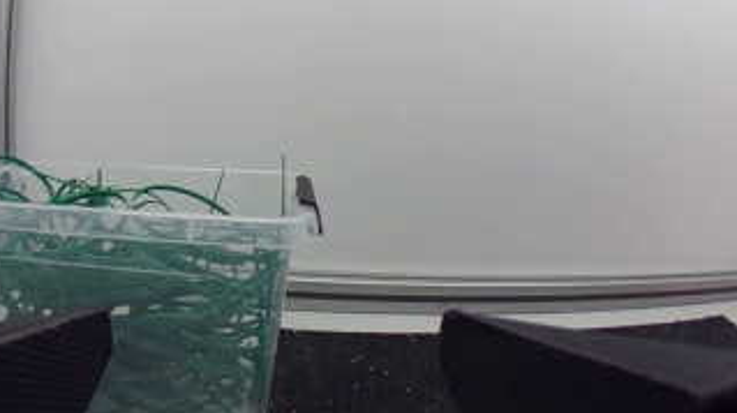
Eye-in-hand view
Question: Locate the bin with one point.
Answer: (123, 282)

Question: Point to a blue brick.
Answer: This photo doesn't show any blue brick.

